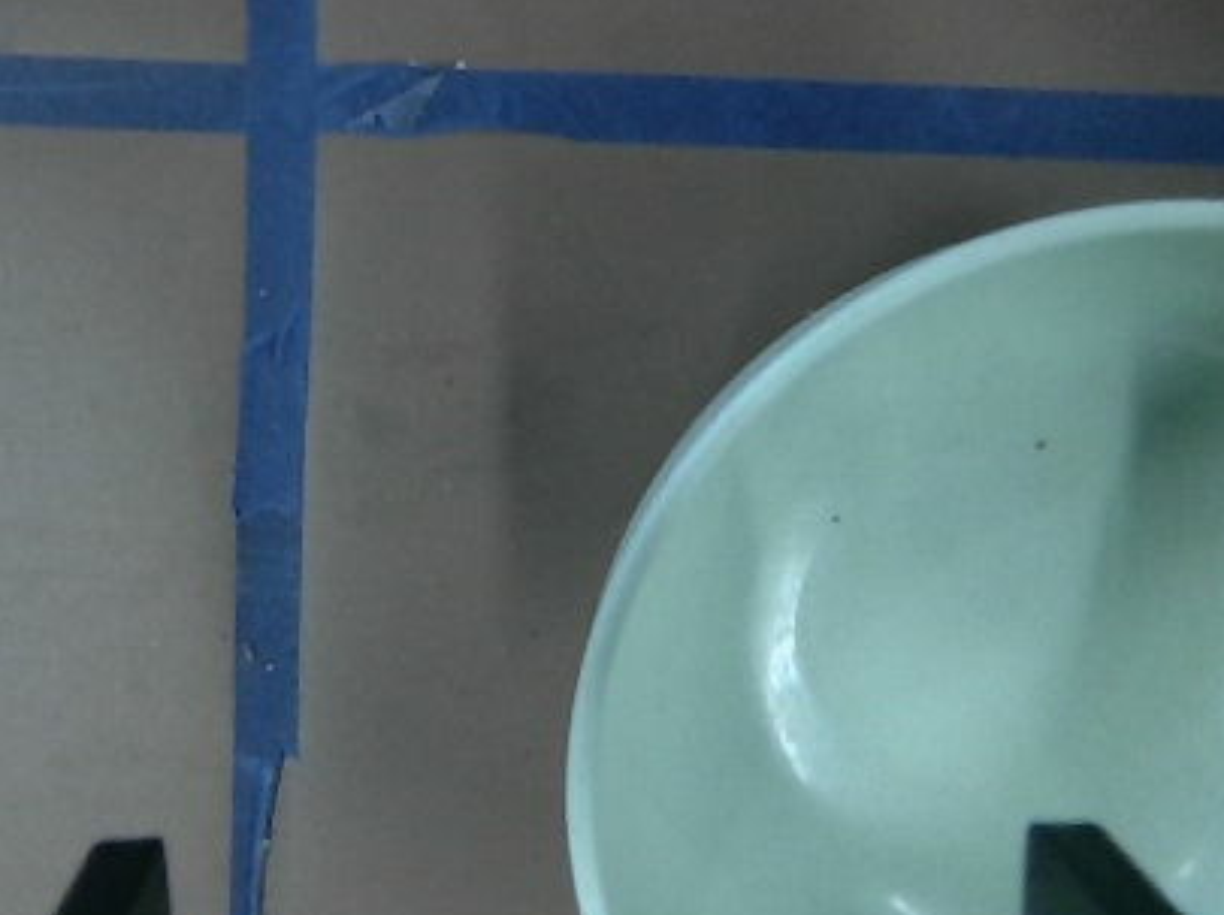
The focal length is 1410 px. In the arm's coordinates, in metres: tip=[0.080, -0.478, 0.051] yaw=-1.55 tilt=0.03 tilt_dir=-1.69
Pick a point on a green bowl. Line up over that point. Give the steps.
Green bowl: pixel (1065, 529)
Where the gripper would land: (579, 825)
Gap right in the image ~ 0.078 m
Gap up in the image ~ 0.023 m
Image right, in the arm's axes = (cos(yaw), sin(yaw)) = (cos(-1.55), sin(-1.55)) = (0.021, -1.000)
Image up, in the arm's axes = (-sin(yaw), cos(yaw)) = (1.000, 0.021)
Move = gap right * image right + gap up * image up = 0.078 * (0.021, -1.000) + 0.023 * (1.000, 0.021) = (0.025, -0.078) m
New position = tip + move = (0.080, -0.478) + (0.025, -0.078) = (0.105, -0.556) m
Length of the move = sqrt(0.025**2 + (-0.078)**2) = 0.082 m
Lined up before the move (within 0.02 m)? 0.082 >= 0.02, so no
